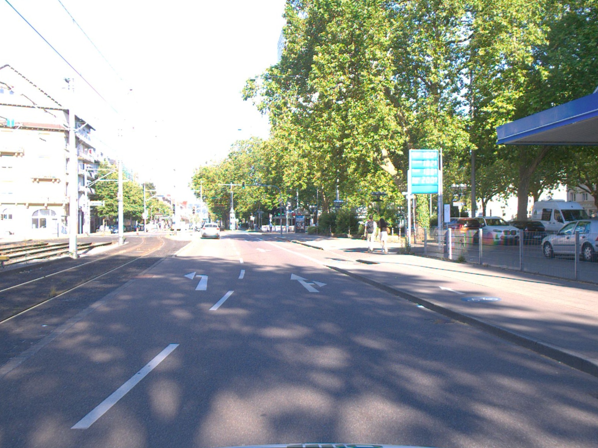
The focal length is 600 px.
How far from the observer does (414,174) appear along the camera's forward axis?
26486 millimetres

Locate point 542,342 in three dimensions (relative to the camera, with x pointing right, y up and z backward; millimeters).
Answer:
(3052, -1422, -7556)

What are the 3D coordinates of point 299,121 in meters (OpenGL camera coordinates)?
(0.00, 6.79, -41.68)

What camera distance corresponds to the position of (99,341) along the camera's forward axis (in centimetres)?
737

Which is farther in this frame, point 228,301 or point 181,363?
point 228,301

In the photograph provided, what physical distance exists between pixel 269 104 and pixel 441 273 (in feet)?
90.9

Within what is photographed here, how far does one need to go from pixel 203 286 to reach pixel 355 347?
6.69 meters

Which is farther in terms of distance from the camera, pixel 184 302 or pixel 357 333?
pixel 184 302

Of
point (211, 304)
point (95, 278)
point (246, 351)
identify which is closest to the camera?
point (246, 351)

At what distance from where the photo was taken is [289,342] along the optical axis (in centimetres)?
749

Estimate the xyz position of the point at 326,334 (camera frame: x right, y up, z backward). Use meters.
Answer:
(0.37, -1.41, -8.08)

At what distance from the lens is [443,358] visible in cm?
684

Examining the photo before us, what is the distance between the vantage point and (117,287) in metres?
12.9

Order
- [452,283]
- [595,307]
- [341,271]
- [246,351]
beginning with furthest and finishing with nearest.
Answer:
[341,271]
[452,283]
[595,307]
[246,351]

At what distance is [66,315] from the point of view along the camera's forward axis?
9.14m

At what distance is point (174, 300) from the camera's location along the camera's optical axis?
10983mm

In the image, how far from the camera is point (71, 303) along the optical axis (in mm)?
10385

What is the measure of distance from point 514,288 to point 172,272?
362 inches

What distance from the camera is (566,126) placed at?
20864mm

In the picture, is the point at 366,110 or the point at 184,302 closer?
the point at 184,302

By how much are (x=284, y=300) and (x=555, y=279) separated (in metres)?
6.23

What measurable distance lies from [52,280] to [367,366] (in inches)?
416

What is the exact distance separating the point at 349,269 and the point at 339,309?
26.7 feet
